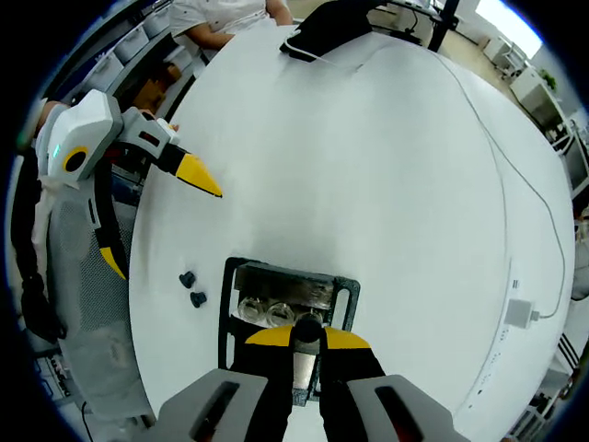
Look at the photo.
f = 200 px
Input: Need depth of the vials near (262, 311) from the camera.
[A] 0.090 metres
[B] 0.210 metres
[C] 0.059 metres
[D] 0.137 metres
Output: [D]
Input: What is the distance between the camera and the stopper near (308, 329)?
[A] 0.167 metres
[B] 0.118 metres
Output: [B]
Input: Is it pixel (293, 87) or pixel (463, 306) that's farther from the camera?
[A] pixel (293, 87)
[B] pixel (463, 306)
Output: [A]
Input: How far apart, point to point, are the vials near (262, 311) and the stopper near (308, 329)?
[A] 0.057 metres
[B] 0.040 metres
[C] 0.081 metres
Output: [B]
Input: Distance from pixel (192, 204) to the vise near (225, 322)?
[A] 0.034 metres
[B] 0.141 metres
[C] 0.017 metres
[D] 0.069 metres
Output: [B]
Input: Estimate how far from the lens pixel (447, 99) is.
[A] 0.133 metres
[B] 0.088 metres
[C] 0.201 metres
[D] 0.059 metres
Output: [C]
